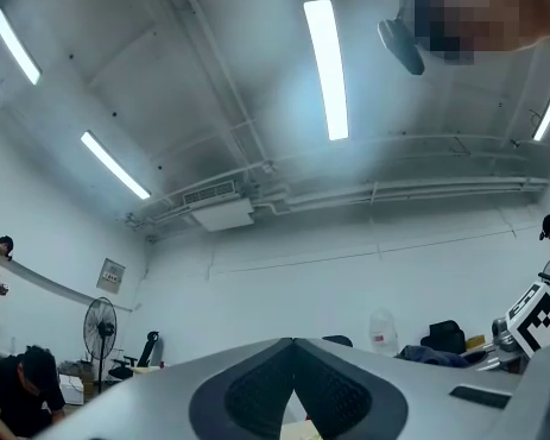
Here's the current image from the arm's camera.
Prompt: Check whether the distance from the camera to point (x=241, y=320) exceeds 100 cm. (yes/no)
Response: yes

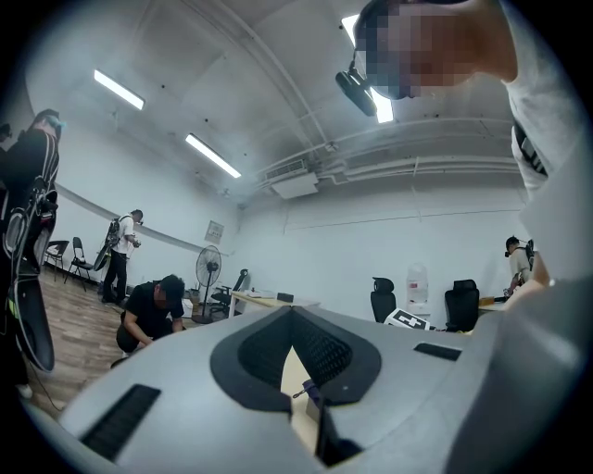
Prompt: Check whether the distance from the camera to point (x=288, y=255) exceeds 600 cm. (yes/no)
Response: no

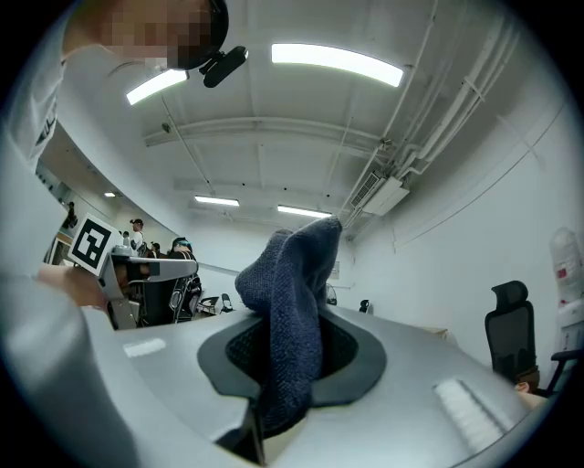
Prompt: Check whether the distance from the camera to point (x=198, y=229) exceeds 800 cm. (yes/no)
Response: no

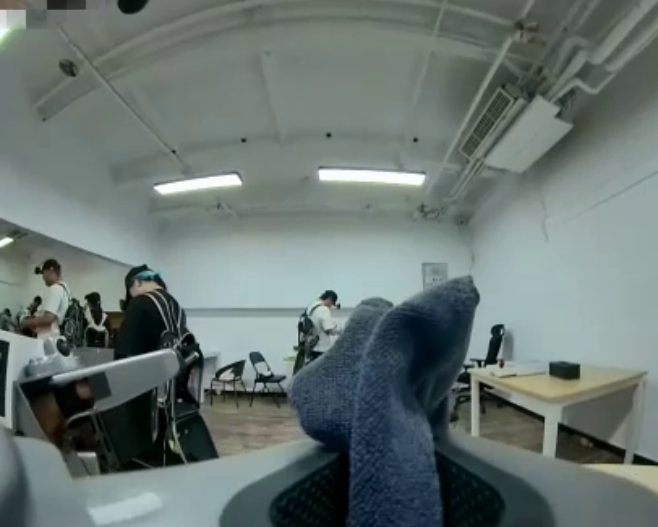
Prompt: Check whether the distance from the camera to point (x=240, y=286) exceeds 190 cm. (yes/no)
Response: yes

